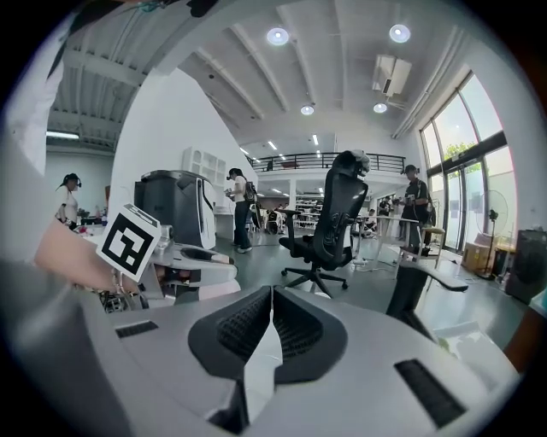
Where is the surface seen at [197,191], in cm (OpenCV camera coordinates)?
(-75.7, -29.6, 115.7)

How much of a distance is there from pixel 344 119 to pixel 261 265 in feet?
23.061

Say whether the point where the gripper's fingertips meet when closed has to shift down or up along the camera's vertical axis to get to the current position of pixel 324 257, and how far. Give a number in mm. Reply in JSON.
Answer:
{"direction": "down", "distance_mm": 196}

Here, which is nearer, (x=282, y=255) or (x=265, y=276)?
(x=265, y=276)

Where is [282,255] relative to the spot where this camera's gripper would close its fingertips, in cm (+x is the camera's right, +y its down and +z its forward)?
(15.3, 53.8, 205.0)

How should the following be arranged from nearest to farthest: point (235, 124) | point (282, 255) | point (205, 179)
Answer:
point (205, 179)
point (282, 255)
point (235, 124)

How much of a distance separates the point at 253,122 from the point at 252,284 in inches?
286.69

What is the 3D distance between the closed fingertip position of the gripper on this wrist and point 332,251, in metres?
0.909

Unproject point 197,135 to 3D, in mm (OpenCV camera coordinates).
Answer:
(-1574, -1784, 2141)

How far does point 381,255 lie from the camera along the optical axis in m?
2.114

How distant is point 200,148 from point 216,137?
56.0 cm

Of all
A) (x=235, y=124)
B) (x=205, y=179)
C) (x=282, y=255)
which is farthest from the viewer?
(x=235, y=124)

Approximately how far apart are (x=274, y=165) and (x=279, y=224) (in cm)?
396.6

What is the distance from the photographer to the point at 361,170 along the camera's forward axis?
72.9 cm

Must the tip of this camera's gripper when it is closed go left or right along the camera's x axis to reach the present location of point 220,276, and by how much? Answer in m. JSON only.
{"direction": "left", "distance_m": 0.071}

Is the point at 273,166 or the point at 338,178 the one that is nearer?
the point at 338,178

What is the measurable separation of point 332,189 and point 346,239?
1.306 ft

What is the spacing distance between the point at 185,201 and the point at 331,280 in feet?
5.529

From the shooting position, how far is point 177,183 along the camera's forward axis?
37.38 inches

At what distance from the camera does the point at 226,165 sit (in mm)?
2996

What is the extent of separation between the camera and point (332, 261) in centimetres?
82.4

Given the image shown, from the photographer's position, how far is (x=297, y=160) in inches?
236.12

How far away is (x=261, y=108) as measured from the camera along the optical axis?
4879mm

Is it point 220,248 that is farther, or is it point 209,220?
point 220,248

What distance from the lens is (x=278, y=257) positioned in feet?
6.774

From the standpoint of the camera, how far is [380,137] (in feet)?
13.992

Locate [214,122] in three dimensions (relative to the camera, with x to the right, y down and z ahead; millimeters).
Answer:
(-1398, -2316, 2411)
